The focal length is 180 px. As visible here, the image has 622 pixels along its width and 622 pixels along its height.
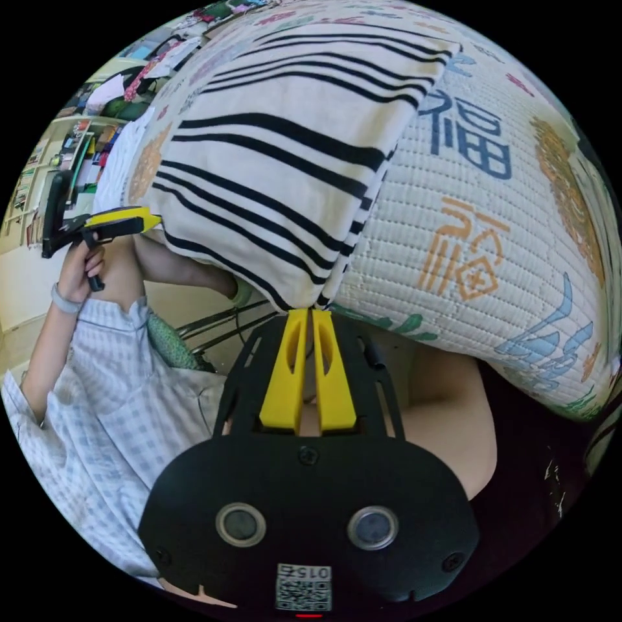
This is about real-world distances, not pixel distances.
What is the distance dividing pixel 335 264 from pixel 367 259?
0.025 meters

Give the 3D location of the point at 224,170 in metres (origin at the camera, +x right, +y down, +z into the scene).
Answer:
(-0.078, -0.134, 0.124)

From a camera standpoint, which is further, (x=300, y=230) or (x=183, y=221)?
(x=183, y=221)

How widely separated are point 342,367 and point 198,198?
210 millimetres

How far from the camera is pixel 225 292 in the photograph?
0.649m

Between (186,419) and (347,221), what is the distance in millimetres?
302

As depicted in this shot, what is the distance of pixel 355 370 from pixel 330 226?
0.333ft

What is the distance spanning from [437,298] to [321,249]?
0.324ft

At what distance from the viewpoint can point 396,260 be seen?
0.122 metres

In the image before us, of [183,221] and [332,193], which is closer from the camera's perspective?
[332,193]

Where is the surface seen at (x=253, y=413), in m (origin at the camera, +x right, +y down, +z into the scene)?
(-0.021, 0.037, 0.061)

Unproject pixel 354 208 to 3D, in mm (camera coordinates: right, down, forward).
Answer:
(31, -75, 112)

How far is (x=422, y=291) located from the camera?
124 mm

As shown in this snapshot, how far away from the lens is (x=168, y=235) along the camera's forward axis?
0.186 metres

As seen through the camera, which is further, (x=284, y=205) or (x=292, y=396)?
(x=284, y=205)

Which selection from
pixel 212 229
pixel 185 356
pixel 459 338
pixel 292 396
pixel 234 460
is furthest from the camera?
pixel 185 356

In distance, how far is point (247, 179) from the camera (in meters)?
0.124

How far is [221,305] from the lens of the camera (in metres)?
0.855

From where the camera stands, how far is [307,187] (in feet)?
0.380

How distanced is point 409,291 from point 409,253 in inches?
1.18

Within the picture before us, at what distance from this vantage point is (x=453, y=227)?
9.2 centimetres

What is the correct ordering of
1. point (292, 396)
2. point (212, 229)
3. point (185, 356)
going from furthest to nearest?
1. point (185, 356)
2. point (212, 229)
3. point (292, 396)

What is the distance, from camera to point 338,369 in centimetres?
7.8
